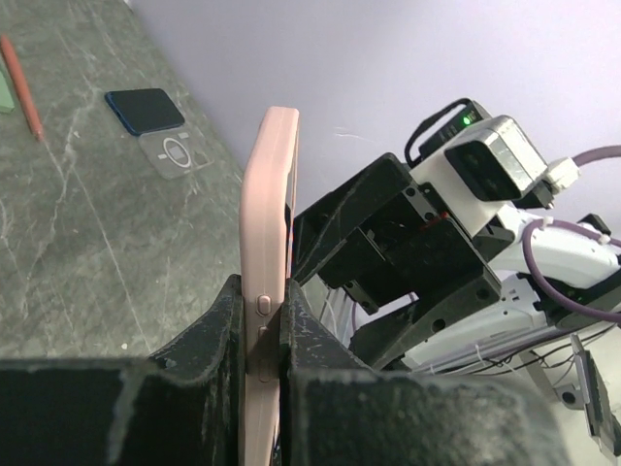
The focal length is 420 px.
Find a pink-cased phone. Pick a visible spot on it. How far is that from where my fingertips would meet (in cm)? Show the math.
Where the fingertips would meet: at (269, 285), depth ≈ 14.9 cm
Pink-cased phone: at (269, 179), depth ≈ 10.9 cm
Ahead = object depth - fingertip depth = 10.9 - 14.9 = -4.0 cm
Right of the fingertips ≈ 0.1 cm
Down from the fingertips ≈ -3.2 cm
Straight-line distance = sqrt(ahead^2 + right^2 + down^2) = sqrt((-4.0)^2 + 0.1^2 + (-3.2)^2) = 5.1 cm
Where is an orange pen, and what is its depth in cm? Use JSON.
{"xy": [9, 55], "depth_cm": 46.7}
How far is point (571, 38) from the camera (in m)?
0.68
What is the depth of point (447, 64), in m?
0.73
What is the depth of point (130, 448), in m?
0.03
